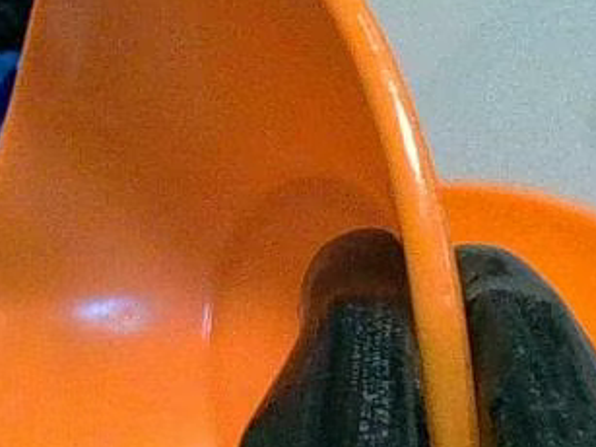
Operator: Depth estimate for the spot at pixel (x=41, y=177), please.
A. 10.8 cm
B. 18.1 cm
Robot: B
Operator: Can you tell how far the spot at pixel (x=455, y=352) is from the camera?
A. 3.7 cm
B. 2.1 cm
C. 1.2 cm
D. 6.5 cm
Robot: D
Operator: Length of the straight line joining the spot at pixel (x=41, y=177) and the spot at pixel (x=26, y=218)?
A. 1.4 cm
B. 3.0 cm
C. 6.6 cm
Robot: A
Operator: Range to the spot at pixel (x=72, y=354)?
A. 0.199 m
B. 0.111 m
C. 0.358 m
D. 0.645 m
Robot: A
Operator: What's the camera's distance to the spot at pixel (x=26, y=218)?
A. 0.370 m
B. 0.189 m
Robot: B
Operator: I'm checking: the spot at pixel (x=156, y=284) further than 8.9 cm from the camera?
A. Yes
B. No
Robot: A
